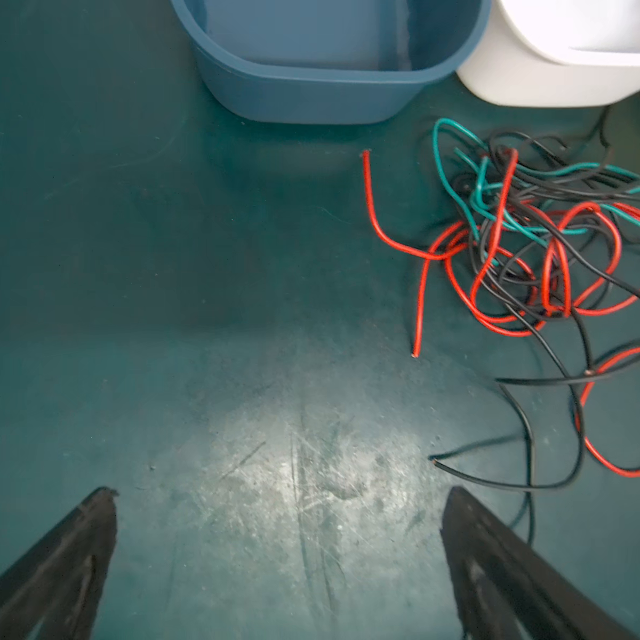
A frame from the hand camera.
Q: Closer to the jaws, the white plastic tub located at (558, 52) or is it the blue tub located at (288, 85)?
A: The blue tub.
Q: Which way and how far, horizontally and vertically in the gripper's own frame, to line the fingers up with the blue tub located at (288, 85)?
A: Right 0.9 cm, then up 10.0 cm.
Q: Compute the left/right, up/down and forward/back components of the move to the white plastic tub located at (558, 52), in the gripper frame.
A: Right 15.1 cm, then up 11.6 cm, then forward 16.1 cm.
